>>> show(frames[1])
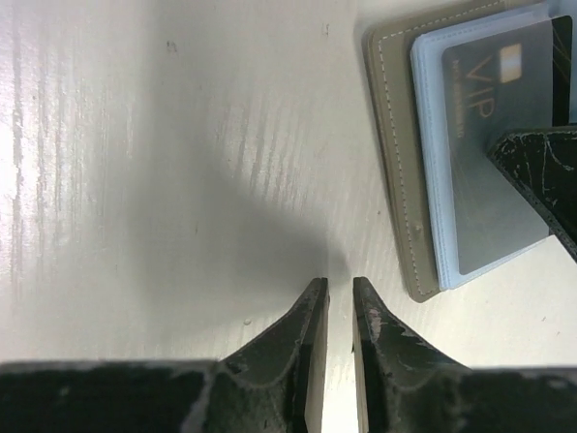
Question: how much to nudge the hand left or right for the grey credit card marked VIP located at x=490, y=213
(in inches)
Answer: The horizontal offset in the image from the tool tip to the grey credit card marked VIP located at x=490, y=213 is 2.3 inches to the right.

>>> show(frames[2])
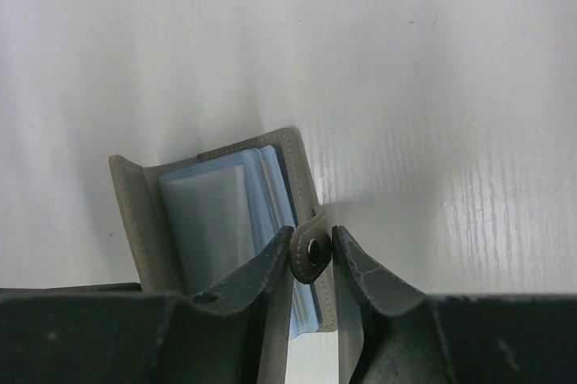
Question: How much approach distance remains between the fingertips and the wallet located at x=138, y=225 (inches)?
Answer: The axial distance from the jaws to the wallet located at x=138, y=225 is 0.3 inches.

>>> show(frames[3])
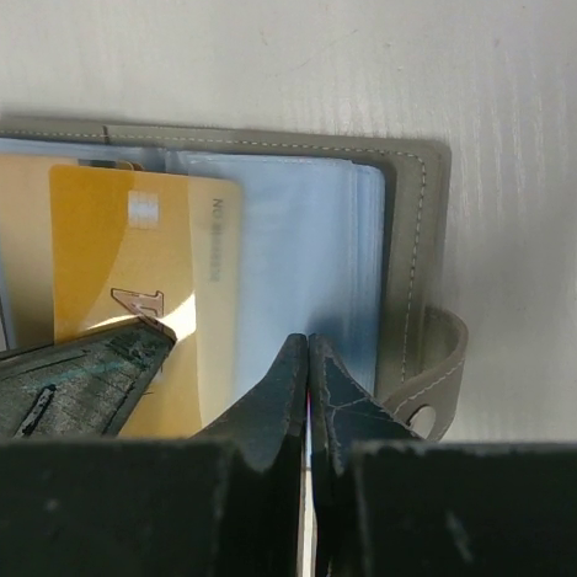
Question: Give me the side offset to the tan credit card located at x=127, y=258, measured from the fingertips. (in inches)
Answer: The arm's lateral step to align the jaws with the tan credit card located at x=127, y=258 is 2.1 inches to the left.

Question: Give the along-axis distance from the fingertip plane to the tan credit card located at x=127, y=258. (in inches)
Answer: The tan credit card located at x=127, y=258 lies ahead of the gripper tips, along the gripper axis, by 0.9 inches.

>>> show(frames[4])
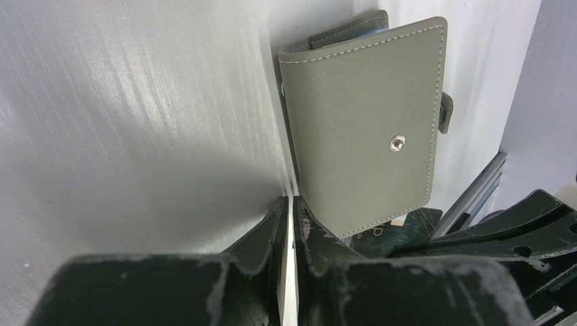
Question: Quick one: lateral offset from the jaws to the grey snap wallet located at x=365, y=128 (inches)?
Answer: The lateral shift required before the jaws line up with the grey snap wallet located at x=365, y=128 is 1.4 inches to the right.

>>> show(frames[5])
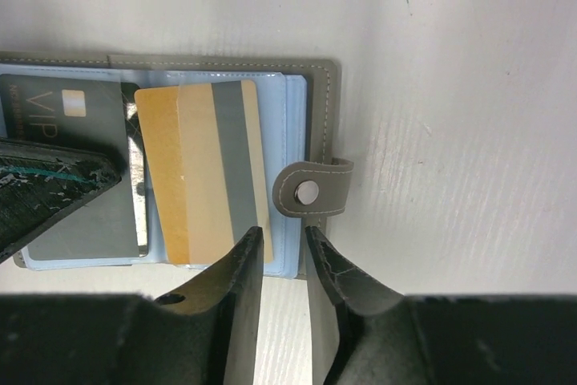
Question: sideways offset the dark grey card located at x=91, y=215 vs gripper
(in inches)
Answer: With respect to the gripper tips, the lateral displacement of the dark grey card located at x=91, y=215 is 3.5 inches to the left.

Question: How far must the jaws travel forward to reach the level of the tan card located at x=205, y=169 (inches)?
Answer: Ignoring sideways offset, the tan card located at x=205, y=169 is ahead of the fingertips along the tool axis by 1.0 inches.

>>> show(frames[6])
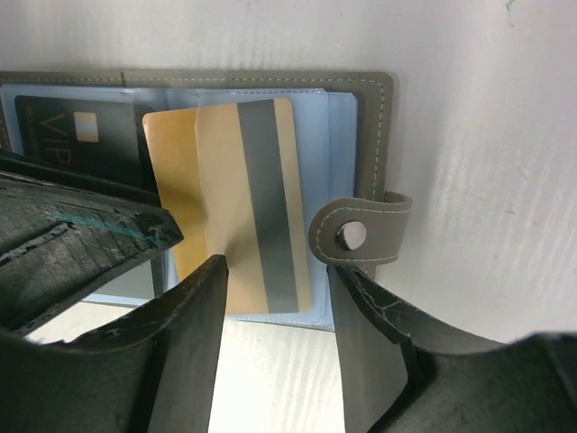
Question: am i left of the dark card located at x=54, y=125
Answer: no

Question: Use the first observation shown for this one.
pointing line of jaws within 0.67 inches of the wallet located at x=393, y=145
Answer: no

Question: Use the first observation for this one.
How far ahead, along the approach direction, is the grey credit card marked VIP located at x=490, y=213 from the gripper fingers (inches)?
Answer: Counting only the direction the gripper points, the grey credit card marked VIP located at x=490, y=213 is ahead of the jaw tips by 1.0 inches.

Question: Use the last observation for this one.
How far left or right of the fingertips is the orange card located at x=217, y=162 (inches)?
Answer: Laterally, the orange card located at x=217, y=162 lies away from the gripper tips by 0.9 inches to the left.

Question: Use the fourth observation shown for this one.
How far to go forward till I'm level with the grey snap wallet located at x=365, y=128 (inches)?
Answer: Projected onto the approach axis, the distance from the fingertips to the grey snap wallet located at x=365, y=128 comes to 0.6 inches.

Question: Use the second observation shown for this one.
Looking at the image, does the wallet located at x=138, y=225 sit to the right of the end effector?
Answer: no

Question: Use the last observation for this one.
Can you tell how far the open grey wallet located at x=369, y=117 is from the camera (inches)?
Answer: Measured from the camera, the open grey wallet located at x=369, y=117 is 5.4 inches away.

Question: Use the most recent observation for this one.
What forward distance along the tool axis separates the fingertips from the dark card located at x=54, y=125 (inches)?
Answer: Only counting the approach direction, the dark card located at x=54, y=125 is forward of the fingertip plane by 1.5 inches.

